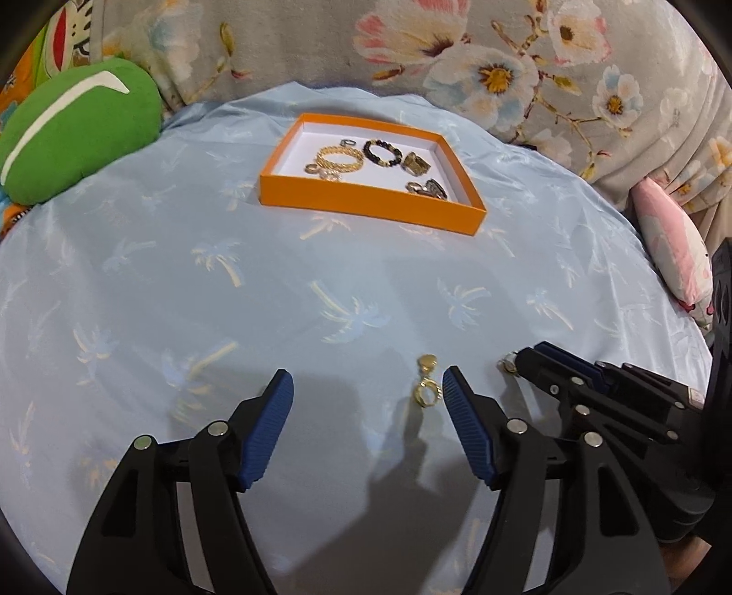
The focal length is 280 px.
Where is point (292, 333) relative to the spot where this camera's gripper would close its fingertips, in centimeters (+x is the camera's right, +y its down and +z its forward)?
(-4.0, -1.5, 2.0)

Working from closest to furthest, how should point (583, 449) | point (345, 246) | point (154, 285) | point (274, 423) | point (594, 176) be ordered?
point (583, 449) < point (274, 423) < point (154, 285) < point (345, 246) < point (594, 176)

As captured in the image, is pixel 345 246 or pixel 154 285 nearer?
pixel 154 285

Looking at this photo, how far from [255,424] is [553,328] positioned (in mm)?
224

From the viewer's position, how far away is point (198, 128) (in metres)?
0.32

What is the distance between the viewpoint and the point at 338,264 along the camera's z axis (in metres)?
0.19

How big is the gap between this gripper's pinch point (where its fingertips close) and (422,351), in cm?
4.3

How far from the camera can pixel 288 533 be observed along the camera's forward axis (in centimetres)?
8.2

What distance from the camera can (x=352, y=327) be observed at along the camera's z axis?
16.1cm

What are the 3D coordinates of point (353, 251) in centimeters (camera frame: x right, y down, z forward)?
(-0.9, -3.5, 20.8)

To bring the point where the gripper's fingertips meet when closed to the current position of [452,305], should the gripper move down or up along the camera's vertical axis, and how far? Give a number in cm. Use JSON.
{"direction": "up", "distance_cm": 2.9}

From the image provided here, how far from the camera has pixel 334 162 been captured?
30.1 centimetres

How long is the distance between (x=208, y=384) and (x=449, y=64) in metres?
0.55

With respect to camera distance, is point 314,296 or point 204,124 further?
point 204,124

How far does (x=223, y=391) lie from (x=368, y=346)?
0.08 m

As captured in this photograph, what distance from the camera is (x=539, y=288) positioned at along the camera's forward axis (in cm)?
22.6

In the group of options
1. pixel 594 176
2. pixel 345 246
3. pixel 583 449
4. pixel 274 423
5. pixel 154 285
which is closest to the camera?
pixel 583 449

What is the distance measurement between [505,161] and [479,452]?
1.507 ft

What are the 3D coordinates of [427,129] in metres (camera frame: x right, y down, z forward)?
(0.094, -0.258, 0.370)

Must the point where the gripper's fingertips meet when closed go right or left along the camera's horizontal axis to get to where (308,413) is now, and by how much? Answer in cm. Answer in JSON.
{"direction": "left", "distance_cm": 2.7}

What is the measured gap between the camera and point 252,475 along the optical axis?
0.06 metres

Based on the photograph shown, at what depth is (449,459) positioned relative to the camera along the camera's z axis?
0.12 m

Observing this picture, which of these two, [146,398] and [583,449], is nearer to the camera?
[583,449]

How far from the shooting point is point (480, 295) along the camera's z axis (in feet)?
0.66

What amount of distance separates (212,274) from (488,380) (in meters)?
0.19

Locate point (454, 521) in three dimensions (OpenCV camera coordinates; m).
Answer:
(0.041, 0.104, 0.095)

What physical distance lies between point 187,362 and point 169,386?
1.7 cm
